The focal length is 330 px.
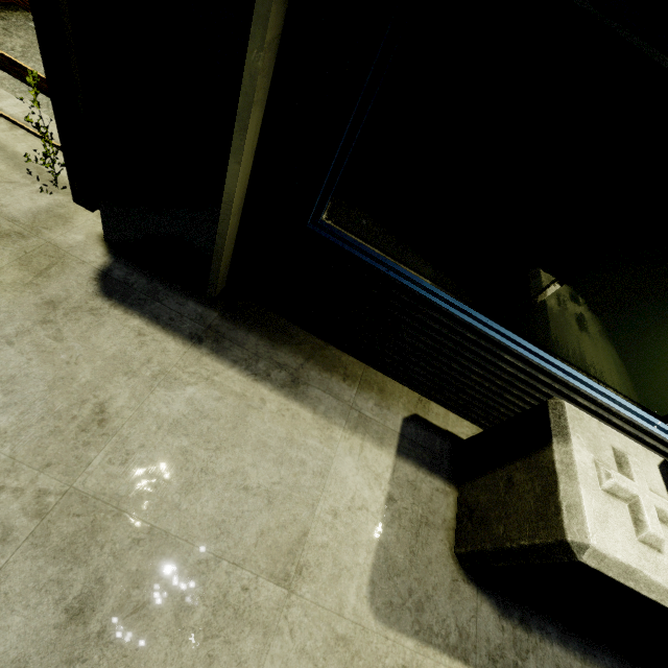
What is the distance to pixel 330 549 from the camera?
206 centimetres

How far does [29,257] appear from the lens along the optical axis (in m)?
2.35

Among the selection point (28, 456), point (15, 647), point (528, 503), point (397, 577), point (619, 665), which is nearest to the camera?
point (15, 647)

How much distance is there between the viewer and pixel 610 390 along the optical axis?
98.0 inches

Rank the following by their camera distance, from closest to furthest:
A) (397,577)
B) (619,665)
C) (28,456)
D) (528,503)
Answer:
(28,456), (528,503), (397,577), (619,665)

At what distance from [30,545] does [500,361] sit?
116 inches

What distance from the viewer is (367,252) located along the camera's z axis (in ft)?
7.47

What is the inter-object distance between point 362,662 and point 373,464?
106 cm

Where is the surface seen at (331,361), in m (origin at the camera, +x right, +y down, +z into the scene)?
(-0.02, 0.24, 2.88)

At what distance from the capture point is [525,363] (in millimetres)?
2441

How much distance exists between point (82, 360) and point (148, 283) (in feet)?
2.51

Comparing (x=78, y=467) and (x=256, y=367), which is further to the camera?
(x=256, y=367)

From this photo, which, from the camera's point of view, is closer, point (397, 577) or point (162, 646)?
point (162, 646)

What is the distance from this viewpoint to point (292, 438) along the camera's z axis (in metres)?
2.36

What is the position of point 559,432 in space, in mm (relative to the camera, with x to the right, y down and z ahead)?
(1391, 607, 2057)

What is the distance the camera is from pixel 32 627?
56.6 inches

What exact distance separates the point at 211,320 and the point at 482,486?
7.75 feet

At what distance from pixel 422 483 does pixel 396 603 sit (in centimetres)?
78

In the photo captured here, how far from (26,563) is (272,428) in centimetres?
133

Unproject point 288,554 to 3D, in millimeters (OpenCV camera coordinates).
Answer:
(-266, 1293, 1956)

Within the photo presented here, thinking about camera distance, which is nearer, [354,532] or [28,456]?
[28,456]

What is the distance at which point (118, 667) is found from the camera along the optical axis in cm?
147

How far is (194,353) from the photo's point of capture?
2.43 metres
